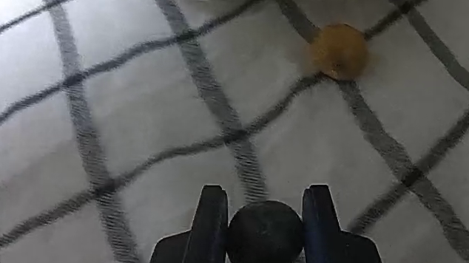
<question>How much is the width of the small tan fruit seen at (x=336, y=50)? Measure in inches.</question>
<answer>0.9 inches</answer>
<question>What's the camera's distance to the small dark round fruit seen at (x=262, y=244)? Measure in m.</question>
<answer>0.109 meters</answer>
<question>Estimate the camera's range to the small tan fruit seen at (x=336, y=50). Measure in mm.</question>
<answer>172 millimeters</answer>
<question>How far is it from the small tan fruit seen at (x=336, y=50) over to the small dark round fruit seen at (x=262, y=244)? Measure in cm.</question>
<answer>8.7 centimeters</answer>
